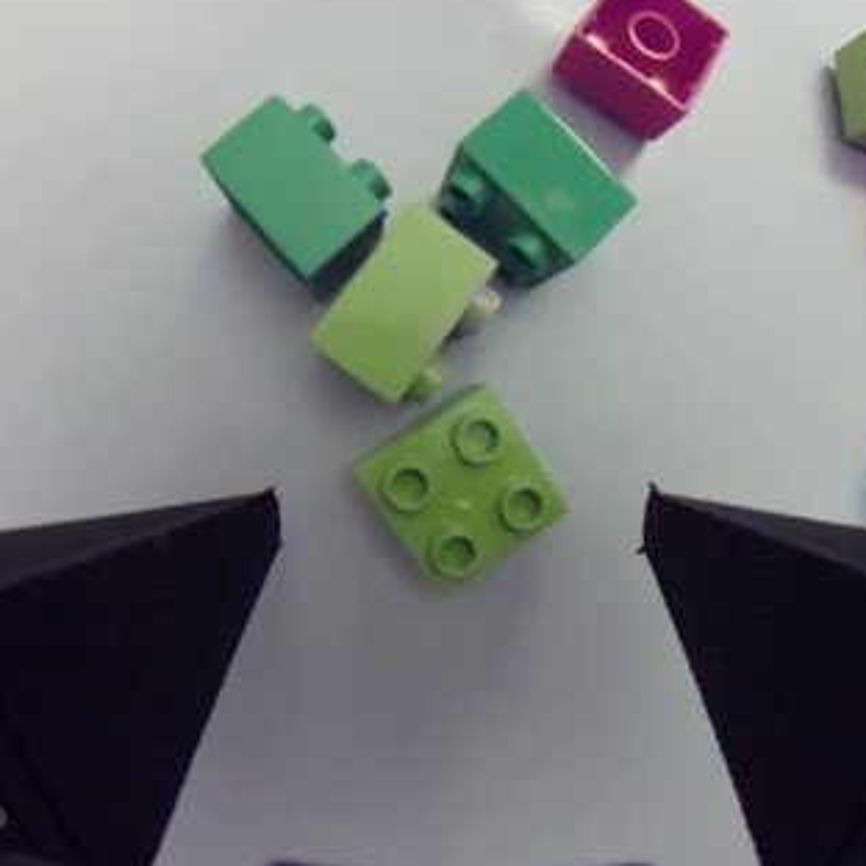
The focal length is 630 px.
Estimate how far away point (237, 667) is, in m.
0.128
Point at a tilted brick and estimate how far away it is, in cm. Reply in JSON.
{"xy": [406, 303], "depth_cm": 10.8}
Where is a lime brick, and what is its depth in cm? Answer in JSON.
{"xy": [462, 481], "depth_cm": 12.0}
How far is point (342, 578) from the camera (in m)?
0.133
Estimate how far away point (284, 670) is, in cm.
12.9
